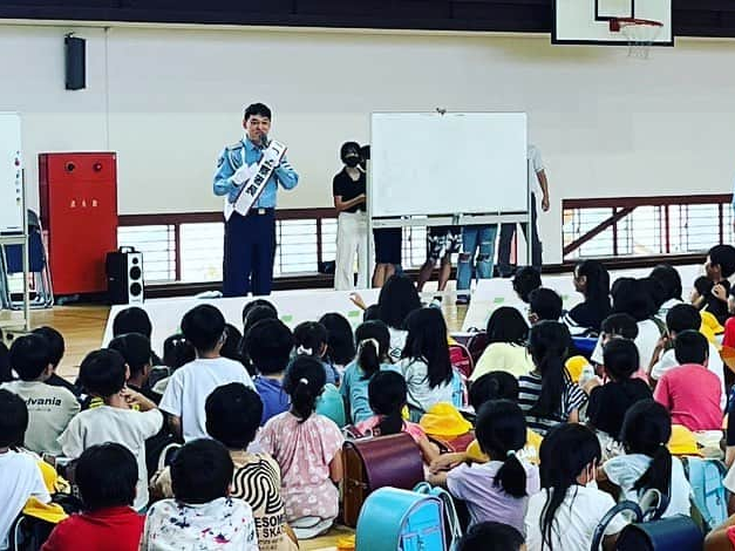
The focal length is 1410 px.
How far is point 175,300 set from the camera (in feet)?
29.5

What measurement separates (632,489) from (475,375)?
197 cm

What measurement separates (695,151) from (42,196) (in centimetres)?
706

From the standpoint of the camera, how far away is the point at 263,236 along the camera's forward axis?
9.97 metres

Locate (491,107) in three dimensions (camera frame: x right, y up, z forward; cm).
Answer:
(122, 165, 1375)

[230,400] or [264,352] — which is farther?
[264,352]

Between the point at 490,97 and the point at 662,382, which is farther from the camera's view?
the point at 490,97

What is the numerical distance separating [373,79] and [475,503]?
927 cm

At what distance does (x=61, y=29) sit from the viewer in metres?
11.8

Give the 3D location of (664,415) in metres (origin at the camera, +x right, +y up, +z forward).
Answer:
(0.86, -0.41, 4.08)

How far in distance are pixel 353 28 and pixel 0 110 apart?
3.20 metres

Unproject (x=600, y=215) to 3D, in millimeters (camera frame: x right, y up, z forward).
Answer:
(2440, 631, 14677)

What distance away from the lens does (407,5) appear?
12.6m

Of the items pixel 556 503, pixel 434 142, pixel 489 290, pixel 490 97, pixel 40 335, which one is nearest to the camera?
pixel 556 503

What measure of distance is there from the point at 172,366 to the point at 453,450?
1.61 metres

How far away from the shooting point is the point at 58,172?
11.6 m

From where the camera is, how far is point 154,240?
12693 millimetres

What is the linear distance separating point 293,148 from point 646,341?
6.81 m

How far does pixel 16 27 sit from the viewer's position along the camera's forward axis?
11585 mm

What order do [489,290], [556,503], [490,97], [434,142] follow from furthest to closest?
[490,97], [434,142], [489,290], [556,503]

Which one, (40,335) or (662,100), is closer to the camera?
(40,335)

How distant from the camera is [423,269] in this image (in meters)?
12.2

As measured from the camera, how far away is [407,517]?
398 cm
